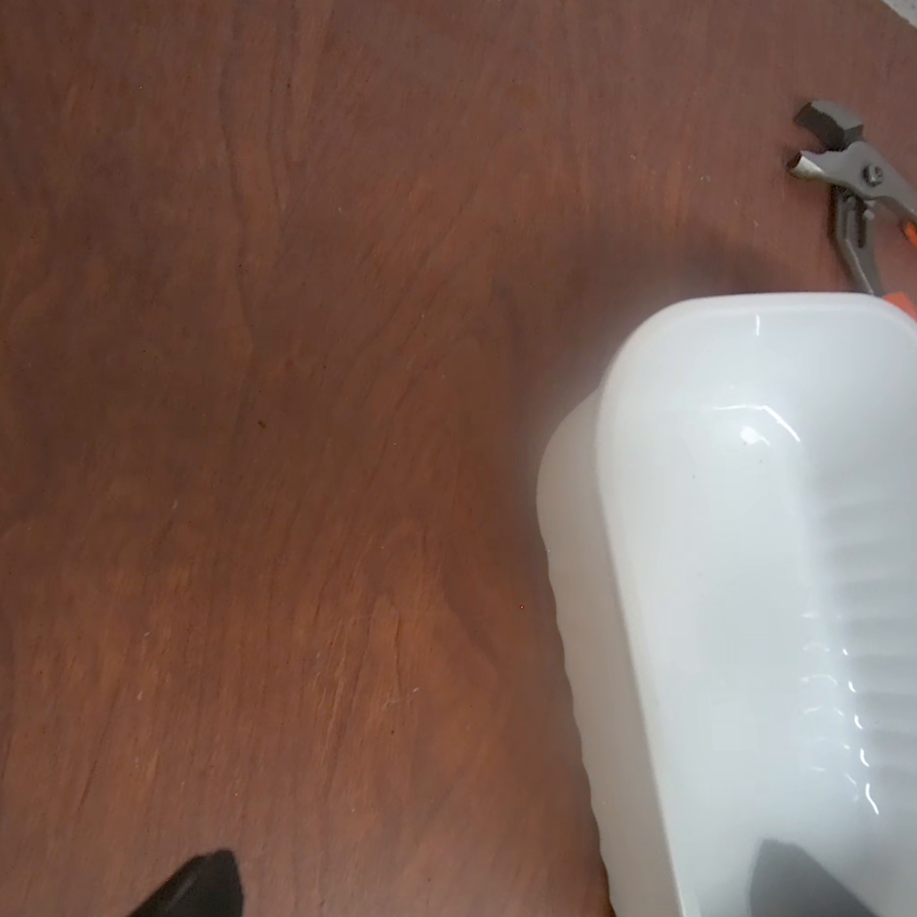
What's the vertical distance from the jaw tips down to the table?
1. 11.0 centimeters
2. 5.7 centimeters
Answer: 1
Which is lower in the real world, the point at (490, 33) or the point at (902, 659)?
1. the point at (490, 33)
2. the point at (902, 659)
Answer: 1
